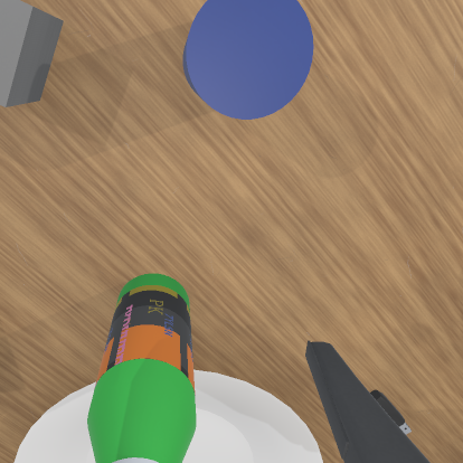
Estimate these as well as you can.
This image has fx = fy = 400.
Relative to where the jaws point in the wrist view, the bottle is 4.8 cm down.
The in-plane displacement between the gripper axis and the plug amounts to 15.5 cm to the right and 16.3 cm down.
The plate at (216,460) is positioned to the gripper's right.
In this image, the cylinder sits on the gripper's right.
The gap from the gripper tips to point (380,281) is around 19.7 cm.
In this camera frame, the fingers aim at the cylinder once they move up.
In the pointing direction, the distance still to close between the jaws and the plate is 10.3 cm.
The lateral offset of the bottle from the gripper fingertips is 0.7 cm to the left.
